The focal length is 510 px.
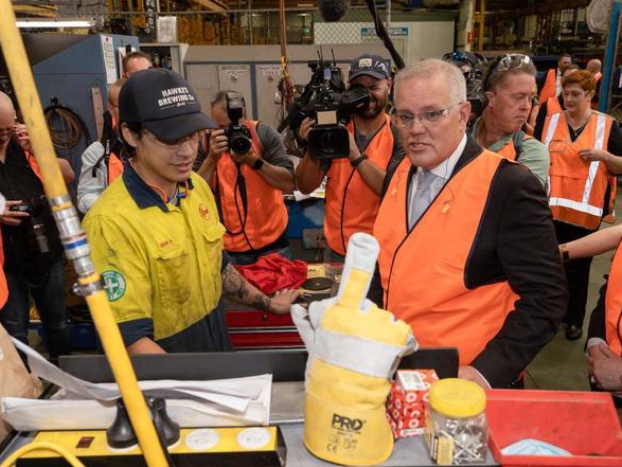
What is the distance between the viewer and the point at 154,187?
5.32ft

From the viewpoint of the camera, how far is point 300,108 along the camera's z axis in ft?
8.89

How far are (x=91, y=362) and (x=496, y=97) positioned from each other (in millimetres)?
2098

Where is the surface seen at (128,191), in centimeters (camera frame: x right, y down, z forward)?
(-56, -13, 159)

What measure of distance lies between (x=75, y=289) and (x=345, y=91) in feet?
7.56

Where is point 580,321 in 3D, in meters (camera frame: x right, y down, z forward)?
(2.00, 0.65, 3.79)

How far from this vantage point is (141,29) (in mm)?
8425

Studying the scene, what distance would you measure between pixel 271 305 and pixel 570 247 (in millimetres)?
1235

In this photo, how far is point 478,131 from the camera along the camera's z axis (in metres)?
2.64

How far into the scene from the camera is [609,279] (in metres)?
1.68

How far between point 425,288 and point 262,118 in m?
6.75

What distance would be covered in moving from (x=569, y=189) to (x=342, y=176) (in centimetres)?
180

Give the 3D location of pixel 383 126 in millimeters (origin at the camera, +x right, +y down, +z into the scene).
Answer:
(400, -594, 2838)

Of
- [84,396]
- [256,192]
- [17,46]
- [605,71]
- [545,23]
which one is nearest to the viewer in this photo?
[17,46]

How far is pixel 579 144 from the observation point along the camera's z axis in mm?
3507

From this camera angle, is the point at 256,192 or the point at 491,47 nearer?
the point at 256,192

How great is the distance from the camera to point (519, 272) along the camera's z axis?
1.43 meters

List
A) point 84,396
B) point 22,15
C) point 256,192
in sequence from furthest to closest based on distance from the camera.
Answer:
point 22,15, point 256,192, point 84,396

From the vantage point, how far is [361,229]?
280 cm

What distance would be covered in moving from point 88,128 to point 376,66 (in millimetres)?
3809

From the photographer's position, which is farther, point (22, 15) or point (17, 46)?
point (22, 15)

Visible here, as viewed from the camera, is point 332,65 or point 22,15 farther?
point 22,15

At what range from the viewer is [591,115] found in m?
3.55
